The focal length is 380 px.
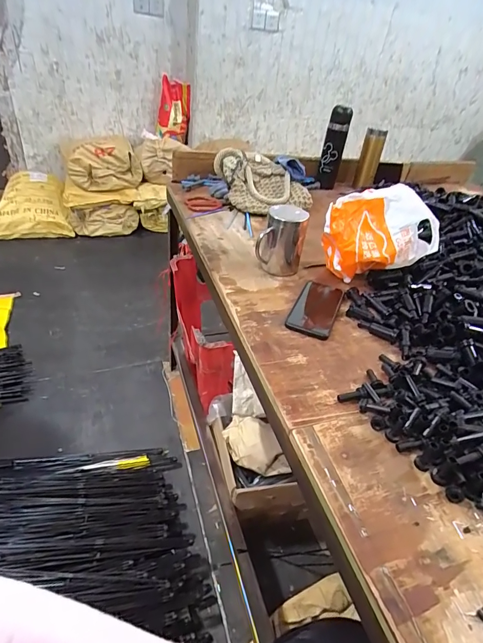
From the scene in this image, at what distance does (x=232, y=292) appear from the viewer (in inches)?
26.95

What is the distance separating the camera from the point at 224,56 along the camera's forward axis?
216.0 cm

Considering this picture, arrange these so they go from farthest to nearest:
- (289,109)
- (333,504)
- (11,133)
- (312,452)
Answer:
(289,109)
(11,133)
(312,452)
(333,504)

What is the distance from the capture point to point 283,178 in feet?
3.428

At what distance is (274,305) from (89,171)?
1797 mm

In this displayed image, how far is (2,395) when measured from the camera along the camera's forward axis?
1301 mm

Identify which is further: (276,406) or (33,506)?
(33,506)

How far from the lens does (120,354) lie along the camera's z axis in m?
1.545

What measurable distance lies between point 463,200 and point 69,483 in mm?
1275

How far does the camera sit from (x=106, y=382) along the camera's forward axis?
144.4 cm

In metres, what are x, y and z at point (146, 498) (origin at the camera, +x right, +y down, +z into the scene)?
(-0.254, 0.476, 1.024)

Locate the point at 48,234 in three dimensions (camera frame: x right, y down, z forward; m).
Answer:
(-1.072, -0.484, 2.120)

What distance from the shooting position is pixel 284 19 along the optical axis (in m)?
2.133

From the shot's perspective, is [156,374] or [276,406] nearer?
[276,406]

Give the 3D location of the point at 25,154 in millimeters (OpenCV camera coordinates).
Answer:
(-1307, -1009, 2302)

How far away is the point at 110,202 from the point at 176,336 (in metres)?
1.174

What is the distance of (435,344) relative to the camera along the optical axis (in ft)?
1.921

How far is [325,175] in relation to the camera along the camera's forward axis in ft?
3.856

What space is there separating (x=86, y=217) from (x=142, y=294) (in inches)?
26.48

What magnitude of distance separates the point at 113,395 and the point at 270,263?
36.48 inches

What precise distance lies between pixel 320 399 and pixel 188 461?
31.98 inches

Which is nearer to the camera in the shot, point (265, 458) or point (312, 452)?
point (312, 452)

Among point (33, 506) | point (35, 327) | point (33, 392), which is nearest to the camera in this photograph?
point (33, 506)
